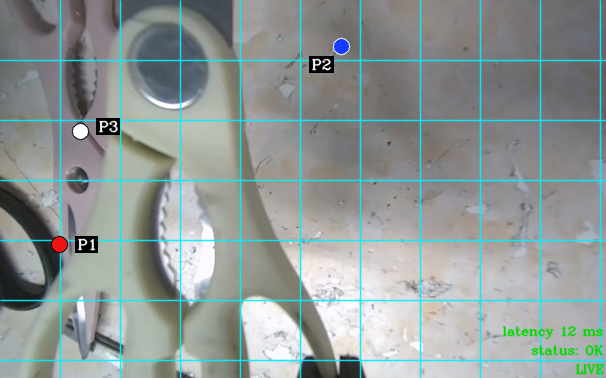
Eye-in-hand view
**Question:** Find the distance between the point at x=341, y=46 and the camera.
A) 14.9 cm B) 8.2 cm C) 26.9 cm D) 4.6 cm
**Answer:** A)

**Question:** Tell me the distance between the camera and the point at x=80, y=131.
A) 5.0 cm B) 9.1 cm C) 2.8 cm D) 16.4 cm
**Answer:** D)

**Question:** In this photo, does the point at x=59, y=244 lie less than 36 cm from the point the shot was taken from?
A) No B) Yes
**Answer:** B)

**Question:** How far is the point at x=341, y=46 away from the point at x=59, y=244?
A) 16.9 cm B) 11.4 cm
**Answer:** A)

